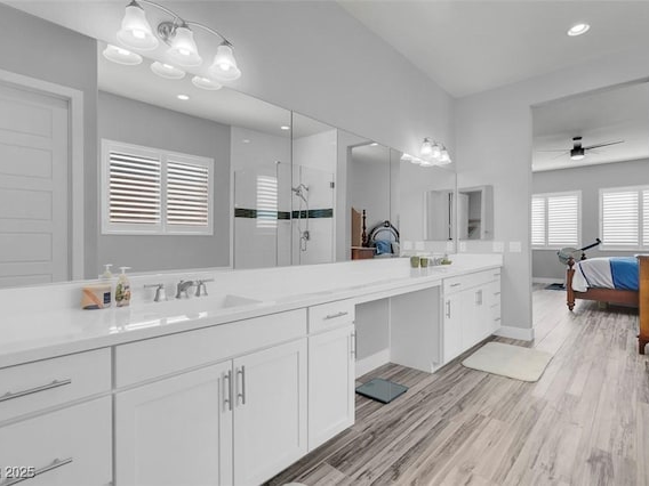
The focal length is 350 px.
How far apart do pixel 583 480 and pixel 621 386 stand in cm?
147

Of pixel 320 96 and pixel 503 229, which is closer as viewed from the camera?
pixel 320 96

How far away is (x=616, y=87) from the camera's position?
3.41 metres

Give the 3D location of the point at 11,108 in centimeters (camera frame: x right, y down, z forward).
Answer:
(-114, -49, 131)

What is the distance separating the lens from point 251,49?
205cm

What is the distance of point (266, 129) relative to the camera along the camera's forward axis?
6.98 ft

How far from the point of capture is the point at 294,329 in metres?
1.59

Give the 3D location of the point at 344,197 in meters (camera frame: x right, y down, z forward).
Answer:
(0.16, -0.35, 2.67)

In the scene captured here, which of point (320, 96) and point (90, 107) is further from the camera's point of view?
point (320, 96)

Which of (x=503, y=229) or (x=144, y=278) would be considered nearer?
(x=144, y=278)

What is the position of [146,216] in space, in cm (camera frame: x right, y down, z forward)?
(-83, -13, 165)

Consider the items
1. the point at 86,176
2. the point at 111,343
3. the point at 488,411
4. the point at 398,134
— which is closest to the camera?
the point at 111,343

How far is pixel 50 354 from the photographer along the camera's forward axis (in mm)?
948

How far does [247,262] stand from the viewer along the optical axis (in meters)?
2.00

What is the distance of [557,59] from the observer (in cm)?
345

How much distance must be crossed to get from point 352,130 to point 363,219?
72 cm

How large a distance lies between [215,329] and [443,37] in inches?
124

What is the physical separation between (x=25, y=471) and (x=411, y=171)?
3337 mm

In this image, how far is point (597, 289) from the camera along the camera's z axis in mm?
5211

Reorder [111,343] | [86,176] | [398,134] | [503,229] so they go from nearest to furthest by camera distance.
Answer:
[111,343] < [86,176] < [398,134] < [503,229]

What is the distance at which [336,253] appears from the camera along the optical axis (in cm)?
259

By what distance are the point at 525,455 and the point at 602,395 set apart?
118 centimetres

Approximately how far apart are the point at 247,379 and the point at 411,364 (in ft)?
6.42
